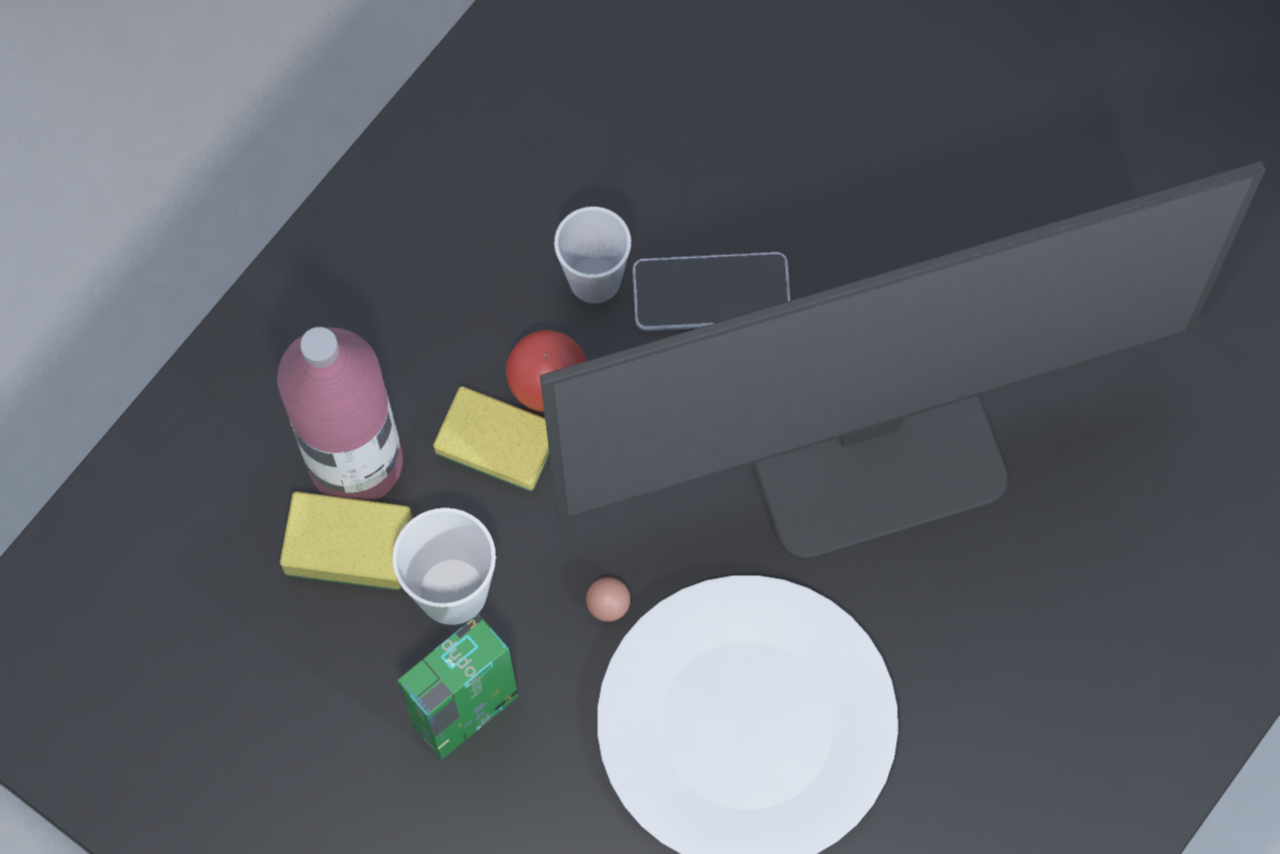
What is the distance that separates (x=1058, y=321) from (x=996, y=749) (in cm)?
39.6

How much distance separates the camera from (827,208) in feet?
9.670

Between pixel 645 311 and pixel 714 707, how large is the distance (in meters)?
0.383

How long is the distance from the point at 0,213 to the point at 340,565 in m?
1.141

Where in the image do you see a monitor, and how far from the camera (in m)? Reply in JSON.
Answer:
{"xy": [888, 371], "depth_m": 2.658}

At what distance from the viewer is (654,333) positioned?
9.544 feet

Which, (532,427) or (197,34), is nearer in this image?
(532,427)

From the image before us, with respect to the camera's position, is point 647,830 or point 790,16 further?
point 790,16

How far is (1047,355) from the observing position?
9.041ft

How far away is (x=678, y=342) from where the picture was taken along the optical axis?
2.431 m

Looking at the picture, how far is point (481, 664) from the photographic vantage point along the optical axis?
2632 mm

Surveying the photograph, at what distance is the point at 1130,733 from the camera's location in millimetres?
2783

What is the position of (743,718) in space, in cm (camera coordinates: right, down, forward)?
(9.3, 26.1, 278.7)

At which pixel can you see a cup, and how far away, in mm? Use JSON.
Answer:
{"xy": [593, 252], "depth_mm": 2923}

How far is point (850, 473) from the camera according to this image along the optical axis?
2.853 meters

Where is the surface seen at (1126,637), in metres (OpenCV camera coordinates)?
(0.440, 0.190, 2.811)

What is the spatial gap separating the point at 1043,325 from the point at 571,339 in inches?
17.68

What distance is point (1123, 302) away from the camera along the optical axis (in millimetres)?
2680

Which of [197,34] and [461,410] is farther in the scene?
[197,34]
